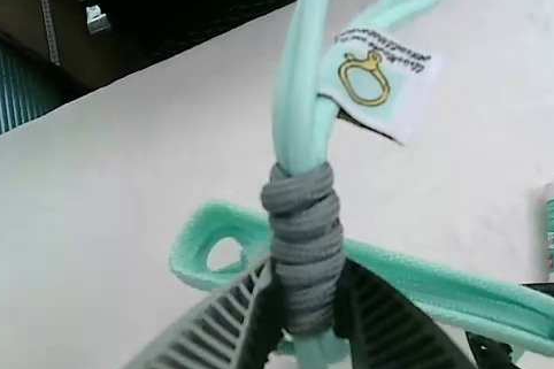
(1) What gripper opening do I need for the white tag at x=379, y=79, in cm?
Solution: Around 2.5 cm.
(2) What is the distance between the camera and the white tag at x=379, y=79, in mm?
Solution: Around 120 mm.
